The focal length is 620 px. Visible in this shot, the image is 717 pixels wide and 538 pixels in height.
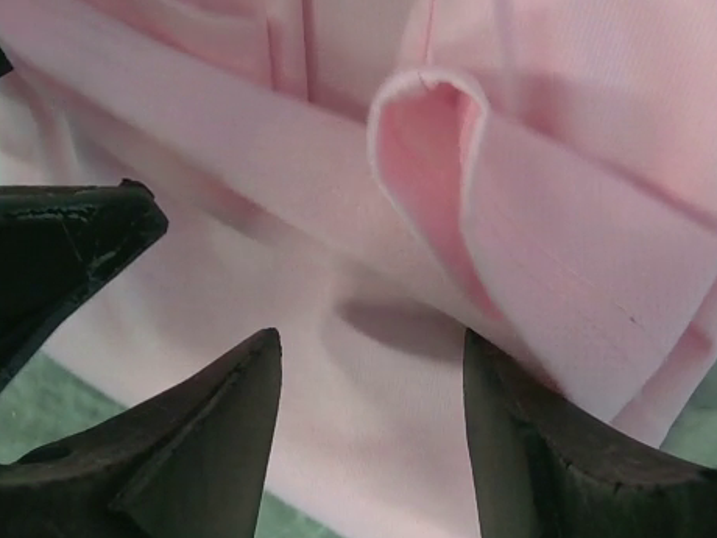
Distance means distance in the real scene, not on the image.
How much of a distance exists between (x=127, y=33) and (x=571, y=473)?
14.5 cm

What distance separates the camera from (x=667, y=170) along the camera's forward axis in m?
0.12

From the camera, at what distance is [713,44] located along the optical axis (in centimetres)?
11.3

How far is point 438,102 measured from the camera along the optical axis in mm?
107

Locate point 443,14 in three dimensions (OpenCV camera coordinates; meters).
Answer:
(0.019, -0.057, 0.137)

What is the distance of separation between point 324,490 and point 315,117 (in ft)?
0.39

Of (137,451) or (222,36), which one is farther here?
(222,36)

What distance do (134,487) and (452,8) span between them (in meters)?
0.12

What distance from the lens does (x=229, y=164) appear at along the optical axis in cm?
14.6

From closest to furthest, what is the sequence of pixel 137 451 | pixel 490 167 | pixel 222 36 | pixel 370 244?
1. pixel 137 451
2. pixel 490 167
3. pixel 370 244
4. pixel 222 36

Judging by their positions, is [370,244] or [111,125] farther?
[111,125]

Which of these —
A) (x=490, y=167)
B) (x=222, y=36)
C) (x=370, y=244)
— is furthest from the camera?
(x=222, y=36)

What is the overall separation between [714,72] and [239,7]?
0.365ft

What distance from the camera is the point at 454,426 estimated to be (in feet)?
0.54

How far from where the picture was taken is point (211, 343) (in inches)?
7.56

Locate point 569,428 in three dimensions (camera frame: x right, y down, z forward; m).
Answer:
(0.030, 0.022, 0.084)

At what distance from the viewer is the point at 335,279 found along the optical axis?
16.2 centimetres

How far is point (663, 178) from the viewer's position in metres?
0.12

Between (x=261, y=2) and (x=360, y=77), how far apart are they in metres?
0.03

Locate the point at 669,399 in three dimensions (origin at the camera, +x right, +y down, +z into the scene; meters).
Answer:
(0.068, 0.029, 0.131)

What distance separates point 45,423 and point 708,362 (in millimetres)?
315

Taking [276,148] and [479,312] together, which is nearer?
[479,312]

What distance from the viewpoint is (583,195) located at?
11.4 cm
